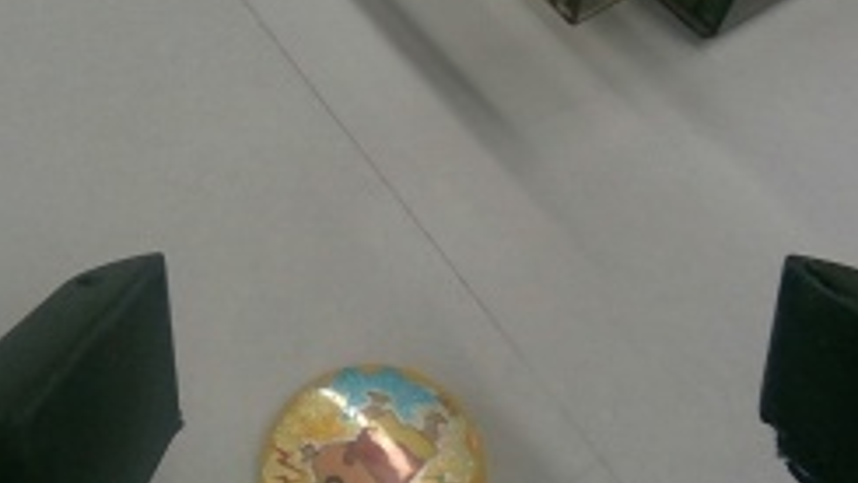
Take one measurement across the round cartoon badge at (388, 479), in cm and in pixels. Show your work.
Physical span ≈ 4.3 cm
Endpoints: (260, 479), (485, 479)
Span in pixels = 485 - 260 = 225 px
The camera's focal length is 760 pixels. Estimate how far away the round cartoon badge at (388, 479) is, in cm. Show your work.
Distance = focal length * physical span / span in pixels = 760 * 4.3 / 225 = 14.5 cm
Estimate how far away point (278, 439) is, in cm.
15.0
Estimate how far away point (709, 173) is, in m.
0.187
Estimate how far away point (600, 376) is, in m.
0.163
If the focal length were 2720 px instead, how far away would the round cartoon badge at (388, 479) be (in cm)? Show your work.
Distance = focal length * physical span / span in pixels = 2720 * 4.3 / 225 = 52.0 cm
